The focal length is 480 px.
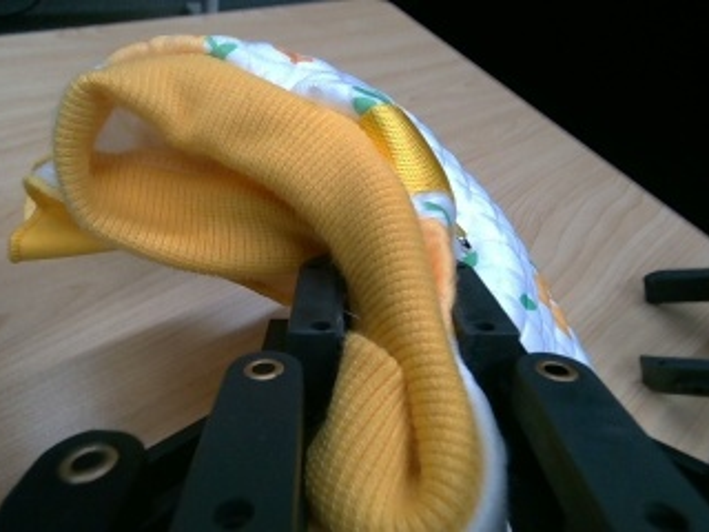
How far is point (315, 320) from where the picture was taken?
3.09 inches

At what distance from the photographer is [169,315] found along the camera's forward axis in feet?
0.765

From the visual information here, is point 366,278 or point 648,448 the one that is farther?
point 366,278

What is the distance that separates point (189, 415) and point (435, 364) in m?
0.167

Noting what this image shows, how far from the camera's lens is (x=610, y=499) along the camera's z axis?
49 mm

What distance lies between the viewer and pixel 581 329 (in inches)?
11.86

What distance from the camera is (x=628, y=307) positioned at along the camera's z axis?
1.068ft

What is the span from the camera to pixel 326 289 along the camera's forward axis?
3.44 inches

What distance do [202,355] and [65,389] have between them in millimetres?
59

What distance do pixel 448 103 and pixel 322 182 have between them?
15.25 inches

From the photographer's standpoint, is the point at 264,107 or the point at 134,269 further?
the point at 134,269

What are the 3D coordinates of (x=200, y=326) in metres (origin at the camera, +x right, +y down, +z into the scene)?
(-0.076, 0.030, 0.235)

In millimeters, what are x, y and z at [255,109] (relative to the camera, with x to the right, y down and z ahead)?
(-17, -27, 82)

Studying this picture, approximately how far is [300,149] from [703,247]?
1.399ft

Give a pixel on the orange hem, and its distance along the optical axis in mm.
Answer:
(386, 333), 77 mm

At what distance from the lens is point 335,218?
0.272 feet

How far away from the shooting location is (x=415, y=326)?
0.244 feet

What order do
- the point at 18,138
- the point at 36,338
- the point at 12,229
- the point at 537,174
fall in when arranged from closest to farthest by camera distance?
1. the point at 36,338
2. the point at 12,229
3. the point at 18,138
4. the point at 537,174
